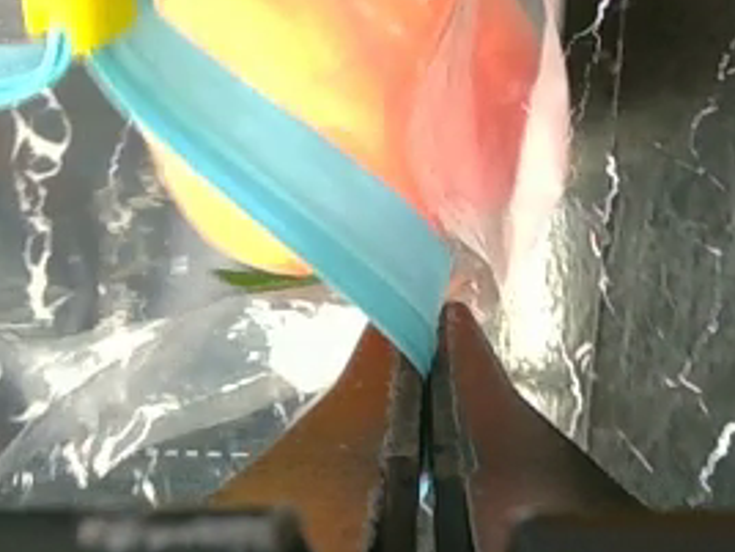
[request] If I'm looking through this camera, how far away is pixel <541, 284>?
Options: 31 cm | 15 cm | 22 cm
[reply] 31 cm
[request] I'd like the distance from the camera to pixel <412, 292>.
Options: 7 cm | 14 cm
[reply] 14 cm
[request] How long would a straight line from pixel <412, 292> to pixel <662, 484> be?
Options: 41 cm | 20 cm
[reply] 20 cm
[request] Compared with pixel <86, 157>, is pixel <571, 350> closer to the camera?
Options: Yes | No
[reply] Yes
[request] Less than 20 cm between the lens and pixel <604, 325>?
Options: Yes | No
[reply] No
